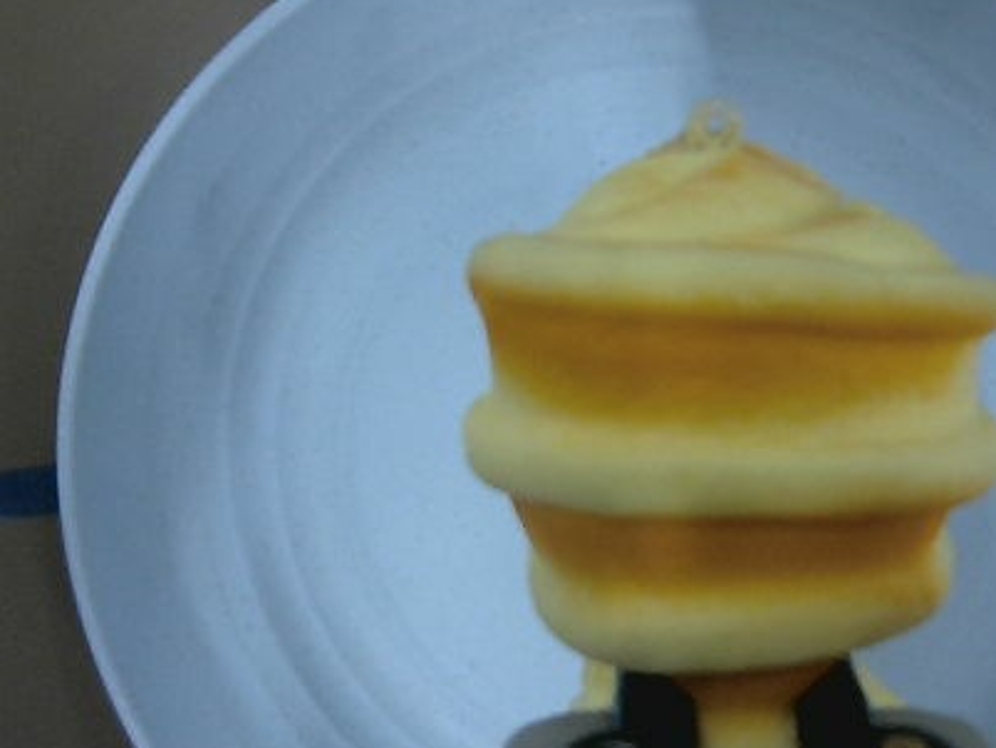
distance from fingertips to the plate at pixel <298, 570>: 9 centimetres
